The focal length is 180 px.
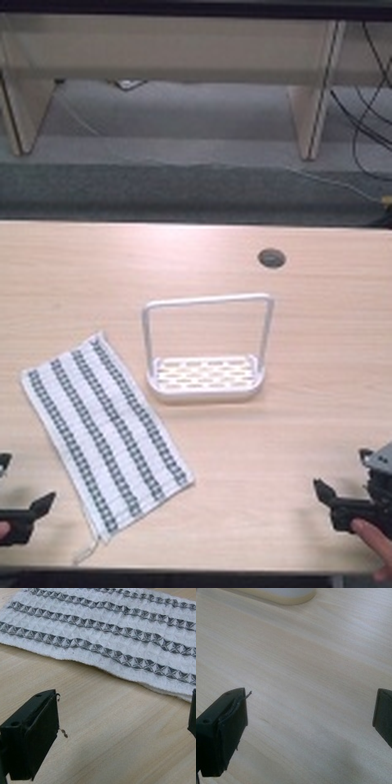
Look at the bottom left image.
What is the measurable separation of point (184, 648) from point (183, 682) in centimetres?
4.3

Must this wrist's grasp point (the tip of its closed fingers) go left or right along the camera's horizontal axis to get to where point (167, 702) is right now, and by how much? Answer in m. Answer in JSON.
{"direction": "right", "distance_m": 0.041}

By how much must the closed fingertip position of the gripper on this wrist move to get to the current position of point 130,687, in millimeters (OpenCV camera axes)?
(11, -6, 43)

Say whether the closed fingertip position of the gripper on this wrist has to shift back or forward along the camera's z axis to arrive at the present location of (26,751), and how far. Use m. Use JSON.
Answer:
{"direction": "back", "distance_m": 0.046}

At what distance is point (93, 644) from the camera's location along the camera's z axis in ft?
0.594

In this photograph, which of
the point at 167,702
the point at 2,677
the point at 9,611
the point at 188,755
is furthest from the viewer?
the point at 9,611

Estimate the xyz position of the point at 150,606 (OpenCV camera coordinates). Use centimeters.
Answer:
(6.5, -9.8, 21.2)

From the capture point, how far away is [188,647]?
17.4 centimetres

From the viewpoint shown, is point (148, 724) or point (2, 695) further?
point (2, 695)

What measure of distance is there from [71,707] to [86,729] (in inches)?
0.88

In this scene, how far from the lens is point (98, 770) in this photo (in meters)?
0.121

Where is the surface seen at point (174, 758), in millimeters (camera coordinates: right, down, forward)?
(54, 51, 121)

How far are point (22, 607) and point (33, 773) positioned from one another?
0.696 feet

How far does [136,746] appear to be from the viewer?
0.418 ft

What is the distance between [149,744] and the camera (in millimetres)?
128

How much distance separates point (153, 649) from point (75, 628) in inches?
3.46

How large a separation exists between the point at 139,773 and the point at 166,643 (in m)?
0.127

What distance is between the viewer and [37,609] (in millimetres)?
219

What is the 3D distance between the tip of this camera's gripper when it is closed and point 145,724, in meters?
0.038

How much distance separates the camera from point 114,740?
131 millimetres

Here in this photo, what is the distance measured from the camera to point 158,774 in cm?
11.7

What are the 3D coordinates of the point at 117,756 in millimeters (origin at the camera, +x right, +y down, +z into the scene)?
(14, 50, 125)

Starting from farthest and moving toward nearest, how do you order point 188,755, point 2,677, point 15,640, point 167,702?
point 15,640
point 2,677
point 167,702
point 188,755

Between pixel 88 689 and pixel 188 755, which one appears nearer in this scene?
pixel 188 755

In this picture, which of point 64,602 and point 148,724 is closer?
point 148,724

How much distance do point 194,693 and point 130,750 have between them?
2.49 inches

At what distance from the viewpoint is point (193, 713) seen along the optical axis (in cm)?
8.8
